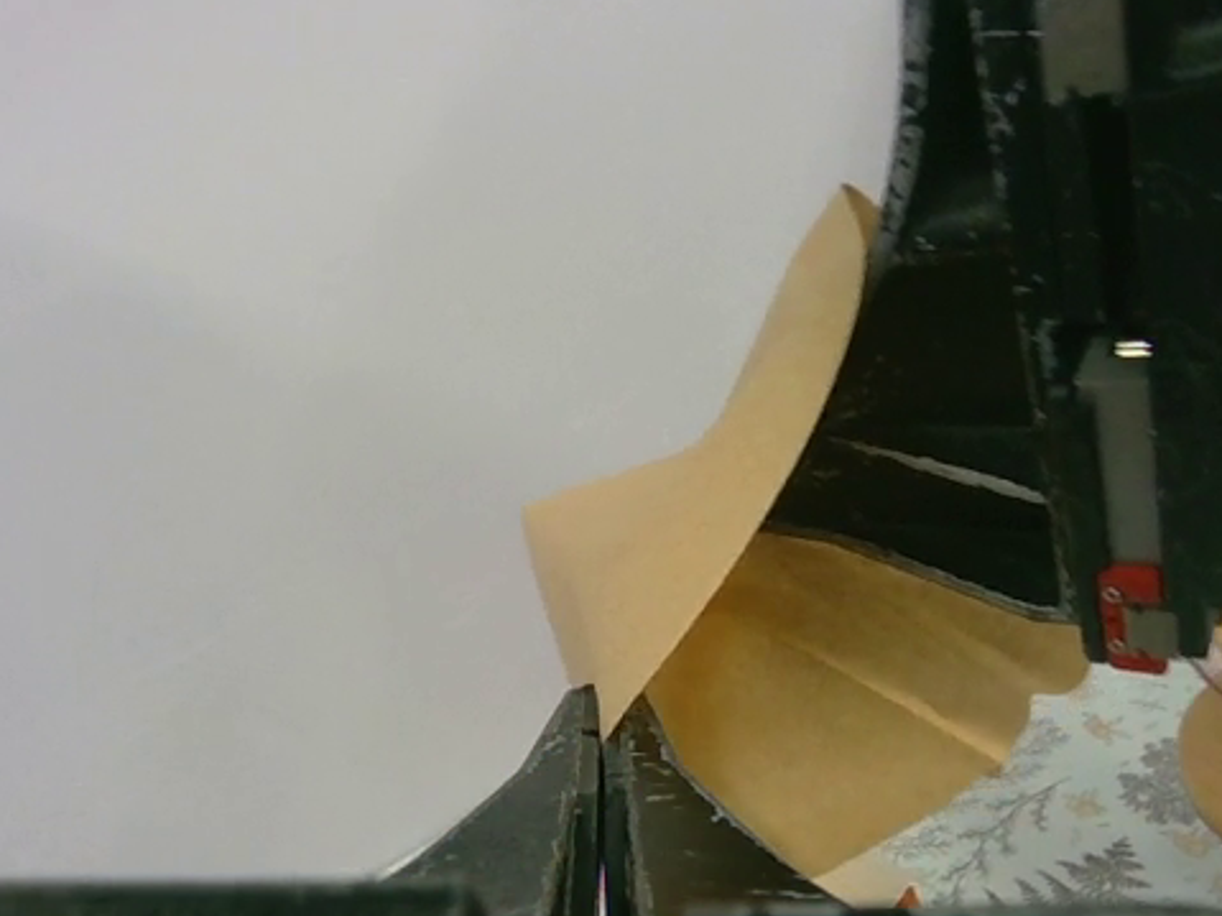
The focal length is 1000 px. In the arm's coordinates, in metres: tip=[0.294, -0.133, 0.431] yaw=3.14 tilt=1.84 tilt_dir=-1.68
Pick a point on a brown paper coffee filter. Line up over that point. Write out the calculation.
Brown paper coffee filter: at (832, 690)
Where the gripper would land: (603, 716)
Error right in the picture: about 0.031 m
Error up in the picture: about 0.039 m
Picture right, in the arm's axes = (cos(yaw), sin(yaw)) = (cos(3.14), sin(3.14)) = (-1.000, 0.002)
Picture up, in the arm's axes = (-sin(yaw), cos(yaw)) = (-0.002, -1.000)
Move = error right * picture right + error up * picture up = 0.031 * (-1.000, 0.002) + 0.039 * (-0.002, -1.000) = (-0.031, -0.039) m
New position = tip + move = (0.294, -0.133) + (-0.031, -0.039) = (0.263, -0.172) m
Length of the move = sqrt((-0.031)^2 + (-0.039)^2) = 0.050 m
Lined up before moving (within 0.02 m)? 0.050 >= 0.02, so no
